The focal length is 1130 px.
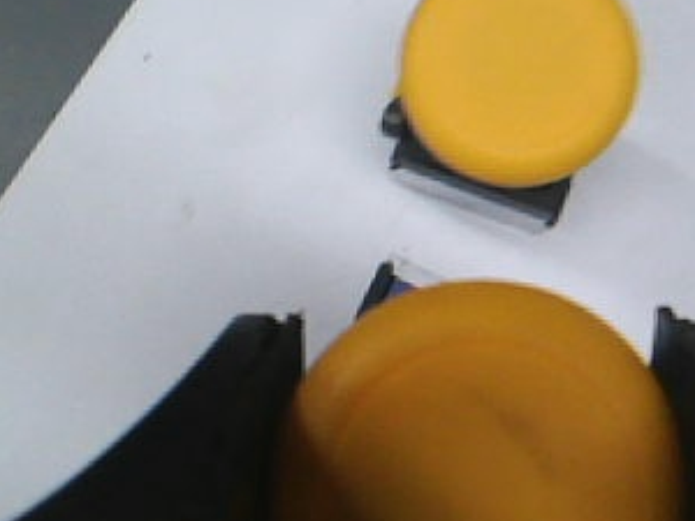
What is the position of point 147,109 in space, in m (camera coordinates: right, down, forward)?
(-0.044, -0.033, 0.254)

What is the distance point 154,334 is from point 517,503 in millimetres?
157

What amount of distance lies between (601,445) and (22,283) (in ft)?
0.57

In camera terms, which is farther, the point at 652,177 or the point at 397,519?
the point at 652,177

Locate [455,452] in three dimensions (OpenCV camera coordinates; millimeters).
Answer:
(10, 17, 105)

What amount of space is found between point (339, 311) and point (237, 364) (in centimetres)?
13.7

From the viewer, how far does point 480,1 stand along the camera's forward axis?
17.5cm

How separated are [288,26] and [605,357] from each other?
6.43 inches

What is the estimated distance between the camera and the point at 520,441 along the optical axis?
105mm

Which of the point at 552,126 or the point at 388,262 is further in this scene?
the point at 388,262

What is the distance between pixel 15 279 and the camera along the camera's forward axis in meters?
0.25

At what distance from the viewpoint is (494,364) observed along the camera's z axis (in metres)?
0.11

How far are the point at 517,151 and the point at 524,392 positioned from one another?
0.240ft

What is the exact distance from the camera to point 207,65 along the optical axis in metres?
0.25

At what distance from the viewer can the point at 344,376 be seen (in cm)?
10.8

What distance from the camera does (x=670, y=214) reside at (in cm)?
24.4

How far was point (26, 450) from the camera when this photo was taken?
0.820ft

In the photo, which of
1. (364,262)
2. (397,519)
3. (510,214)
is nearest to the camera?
(397,519)

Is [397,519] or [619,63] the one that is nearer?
[397,519]

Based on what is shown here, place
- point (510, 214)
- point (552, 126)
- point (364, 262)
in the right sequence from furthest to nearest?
point (364, 262)
point (510, 214)
point (552, 126)

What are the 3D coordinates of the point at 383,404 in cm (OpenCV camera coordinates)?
(0.3, 1.3, 10.6)

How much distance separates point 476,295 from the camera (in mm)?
110

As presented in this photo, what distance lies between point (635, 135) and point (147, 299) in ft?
0.37
